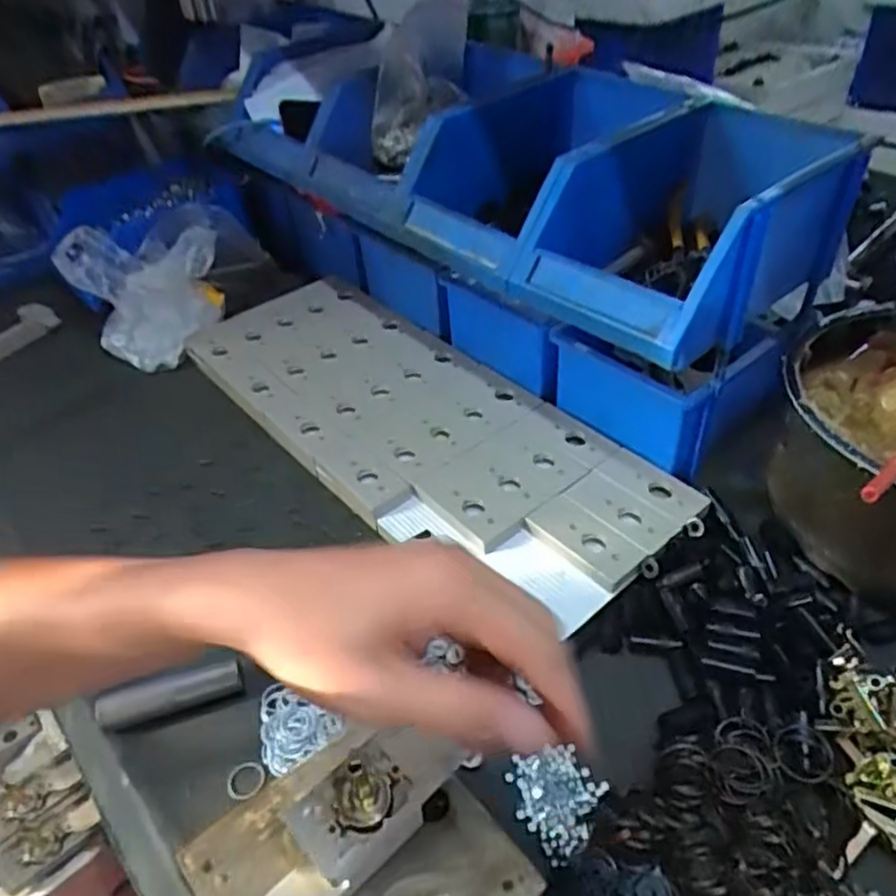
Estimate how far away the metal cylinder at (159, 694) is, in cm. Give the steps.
Endpoints: (94, 717), (241, 672)
True span ~ 10.5 cm
Span in pixels = sqrt((241 - 94)**2 + (717 - 672)**2) = 154 px
Focal length ~ 700 px
Distance from the camera = focal length * true span / span in pixels = 700 * 10.5 / 154 = 47.7 cm
